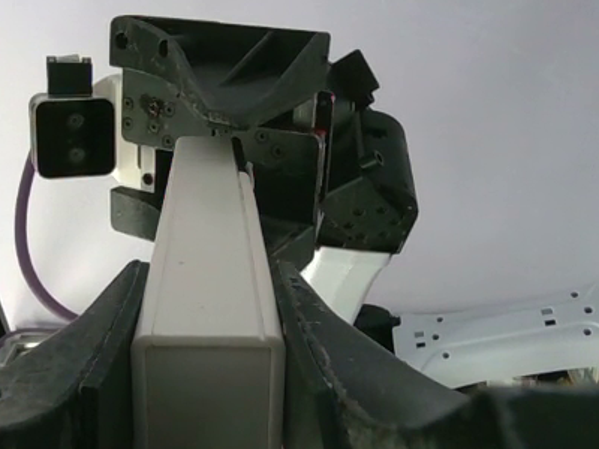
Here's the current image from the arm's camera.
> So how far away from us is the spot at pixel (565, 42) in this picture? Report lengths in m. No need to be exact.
Around 0.75 m.
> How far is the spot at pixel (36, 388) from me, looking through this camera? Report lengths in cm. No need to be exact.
Around 7 cm.
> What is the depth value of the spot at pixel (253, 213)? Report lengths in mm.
Around 162 mm.
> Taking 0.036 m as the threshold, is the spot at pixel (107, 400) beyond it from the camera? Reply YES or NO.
YES.
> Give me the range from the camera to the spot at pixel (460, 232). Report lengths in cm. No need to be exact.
Around 89 cm.
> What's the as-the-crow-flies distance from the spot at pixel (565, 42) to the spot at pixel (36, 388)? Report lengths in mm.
Around 787 mm.
